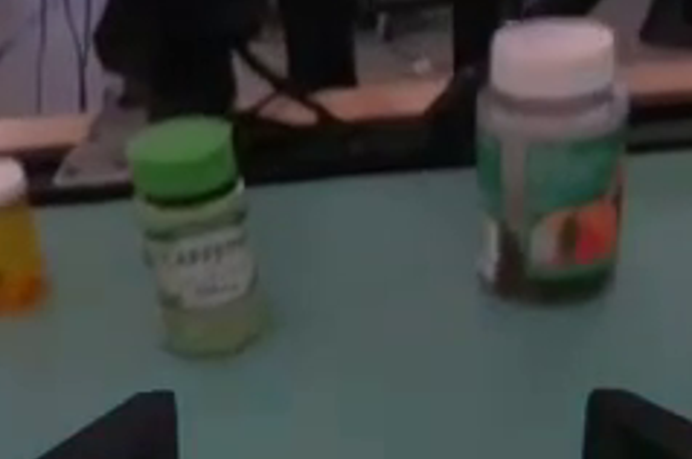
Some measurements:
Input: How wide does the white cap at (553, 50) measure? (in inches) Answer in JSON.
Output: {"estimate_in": 1.9}
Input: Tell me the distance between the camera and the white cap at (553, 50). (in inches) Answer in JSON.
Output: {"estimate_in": 14.9}
